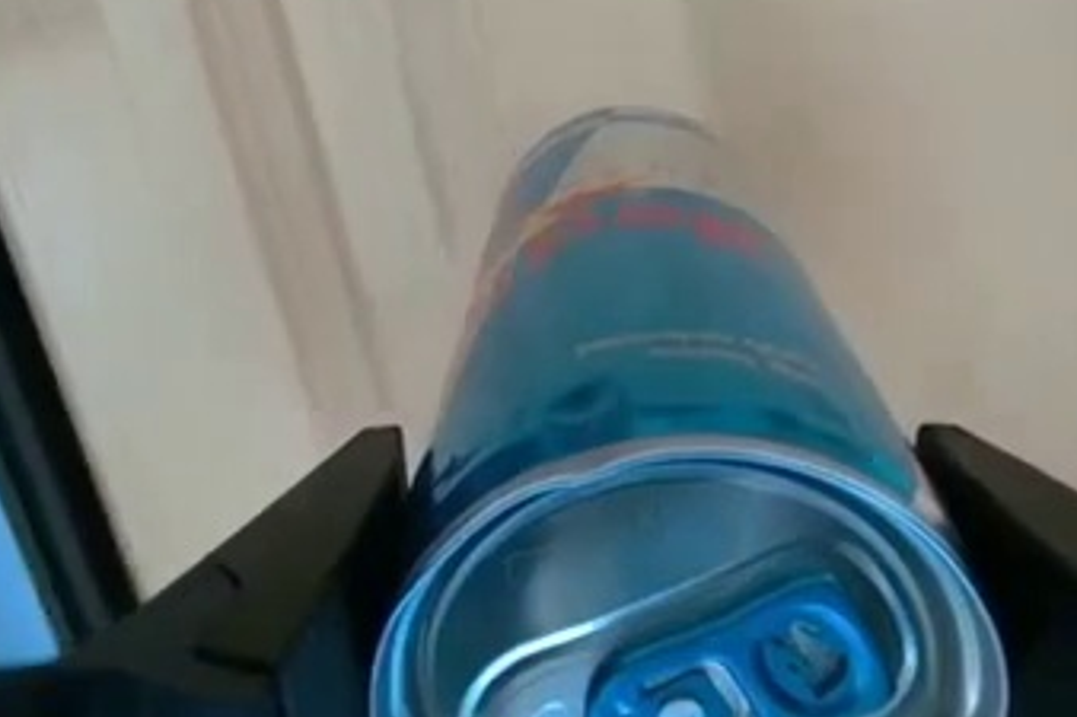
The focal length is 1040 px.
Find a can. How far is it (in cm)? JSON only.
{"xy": [689, 677], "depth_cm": 8.2}
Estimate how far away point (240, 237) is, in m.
0.27
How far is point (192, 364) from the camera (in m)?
0.28
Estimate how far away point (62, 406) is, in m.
0.29
